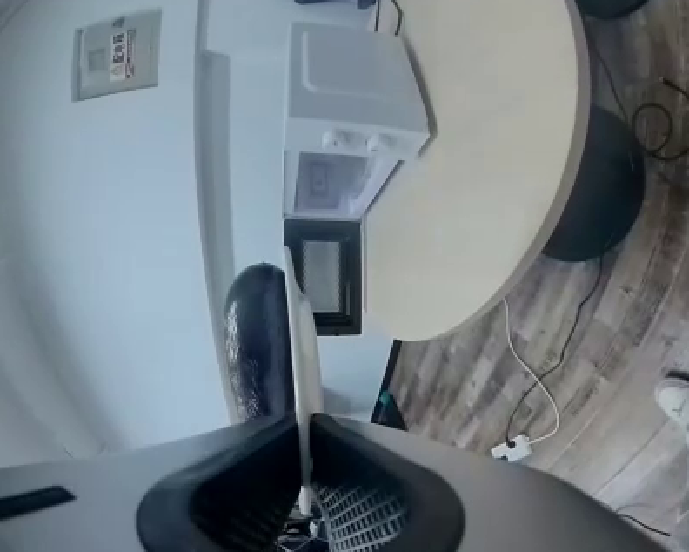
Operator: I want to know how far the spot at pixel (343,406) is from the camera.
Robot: 243.1cm
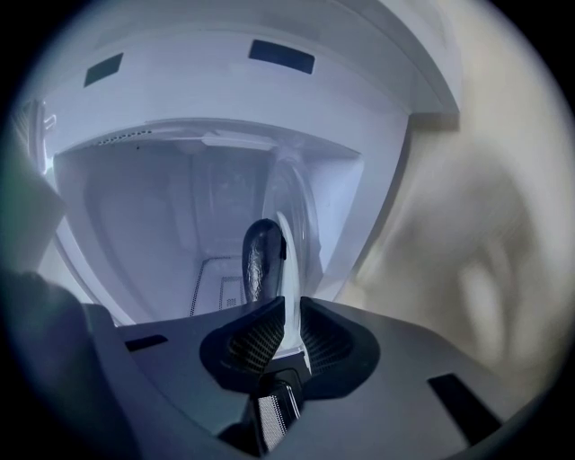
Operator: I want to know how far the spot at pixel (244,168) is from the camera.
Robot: 26.9cm
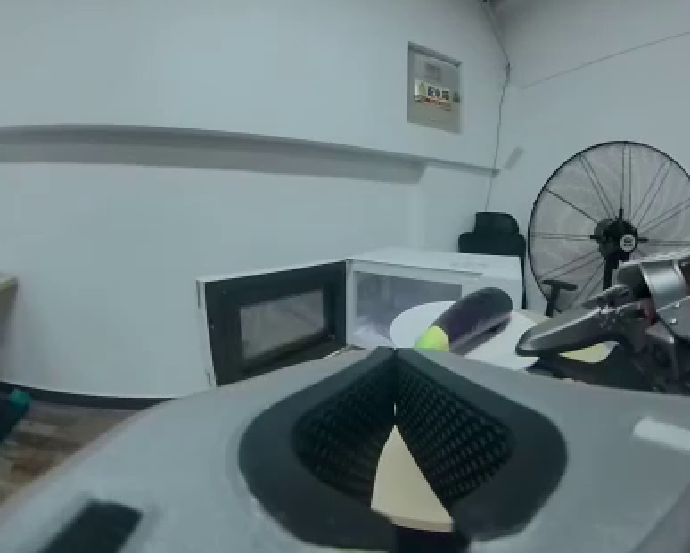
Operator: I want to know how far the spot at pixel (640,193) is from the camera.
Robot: 63.1cm
